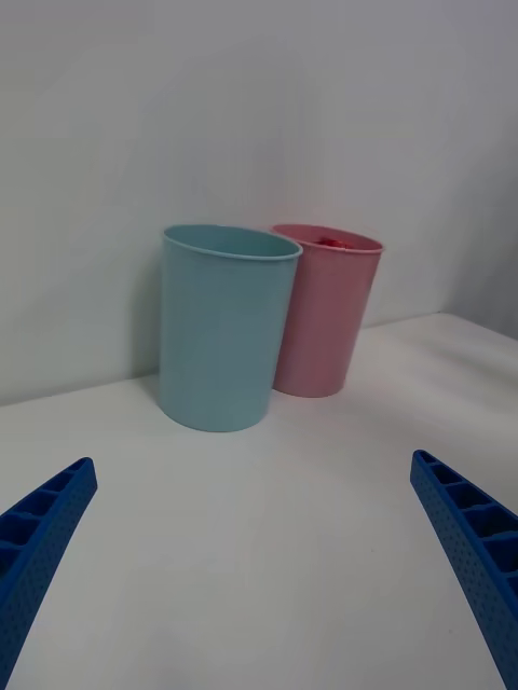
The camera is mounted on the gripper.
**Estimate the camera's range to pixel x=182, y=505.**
39.0 centimeters

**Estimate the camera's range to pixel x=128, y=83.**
46.0 centimeters

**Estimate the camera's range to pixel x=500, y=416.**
61.7 centimeters

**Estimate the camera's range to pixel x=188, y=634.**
28.3 centimeters

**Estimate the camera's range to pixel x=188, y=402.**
49.7 centimeters

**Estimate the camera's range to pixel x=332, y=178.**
67.7 centimeters

